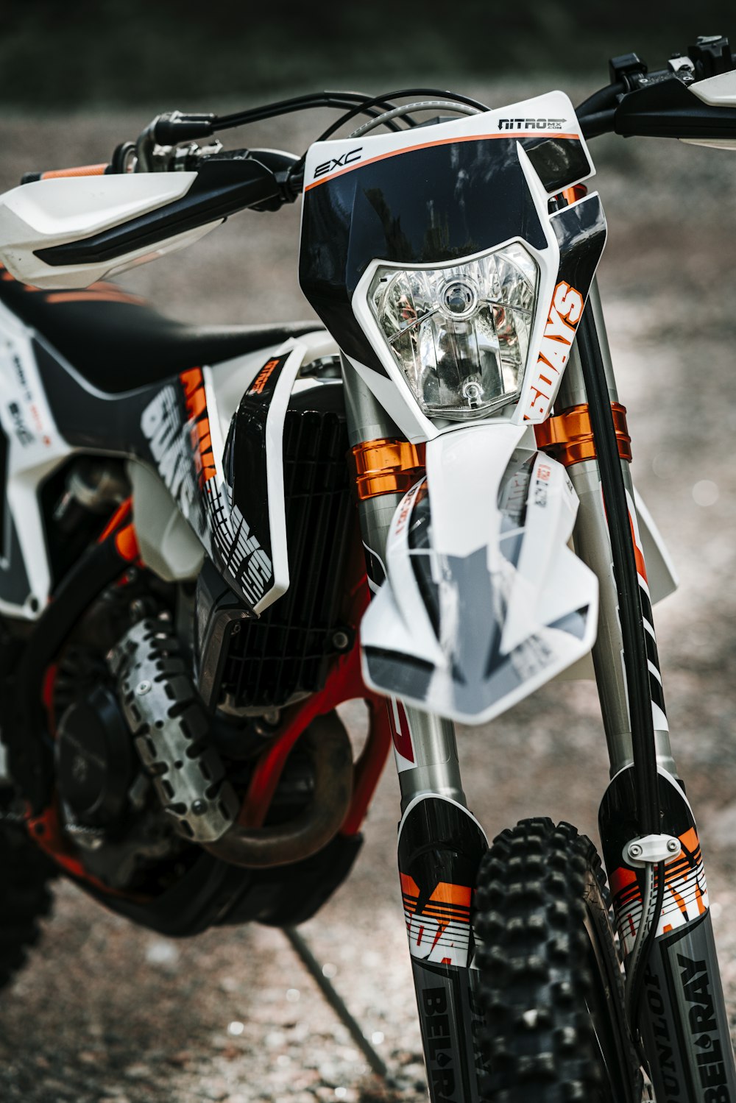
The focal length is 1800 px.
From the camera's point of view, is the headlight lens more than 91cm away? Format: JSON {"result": true}
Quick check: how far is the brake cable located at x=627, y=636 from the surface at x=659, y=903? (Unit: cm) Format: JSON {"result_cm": 26}
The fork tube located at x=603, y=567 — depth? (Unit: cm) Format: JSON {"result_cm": 182}
